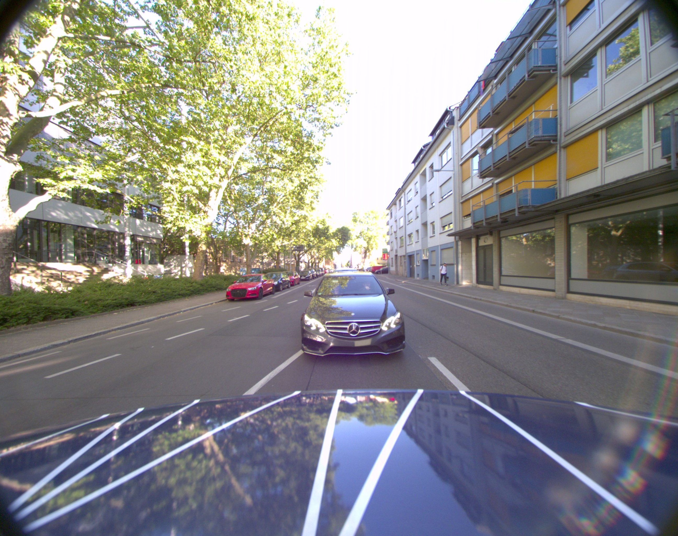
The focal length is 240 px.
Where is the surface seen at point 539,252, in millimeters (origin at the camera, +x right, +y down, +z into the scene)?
(11046, -1016, 13209)

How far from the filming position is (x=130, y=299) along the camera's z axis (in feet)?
33.2

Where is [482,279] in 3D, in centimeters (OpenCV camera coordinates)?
(902, 54, 1510)

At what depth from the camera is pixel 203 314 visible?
9765mm

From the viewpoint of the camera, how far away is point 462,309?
933cm

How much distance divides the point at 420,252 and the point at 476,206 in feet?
38.7

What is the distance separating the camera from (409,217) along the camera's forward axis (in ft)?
104

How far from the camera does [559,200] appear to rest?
9361mm

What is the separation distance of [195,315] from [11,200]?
1772 centimetres

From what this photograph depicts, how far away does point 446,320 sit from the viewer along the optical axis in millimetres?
7487

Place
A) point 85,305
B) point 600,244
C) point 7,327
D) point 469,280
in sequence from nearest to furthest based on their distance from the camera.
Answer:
point 7,327 < point 85,305 < point 600,244 < point 469,280

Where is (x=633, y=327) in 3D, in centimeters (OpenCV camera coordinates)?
(737, 141, 599)

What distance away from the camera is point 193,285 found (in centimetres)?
1431

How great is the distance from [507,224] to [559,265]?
3320 mm

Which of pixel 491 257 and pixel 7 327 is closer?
pixel 7 327

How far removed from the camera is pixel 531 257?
1326 centimetres

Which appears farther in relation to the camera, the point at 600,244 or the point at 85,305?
the point at 600,244

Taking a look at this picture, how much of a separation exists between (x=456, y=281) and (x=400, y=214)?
20583mm

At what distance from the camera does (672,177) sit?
18.4 feet

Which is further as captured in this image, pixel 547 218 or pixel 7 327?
pixel 547 218

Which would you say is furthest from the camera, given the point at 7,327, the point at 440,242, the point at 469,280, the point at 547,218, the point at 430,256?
the point at 430,256

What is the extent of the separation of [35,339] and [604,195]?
16.3m

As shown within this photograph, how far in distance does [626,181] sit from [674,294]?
3533 millimetres
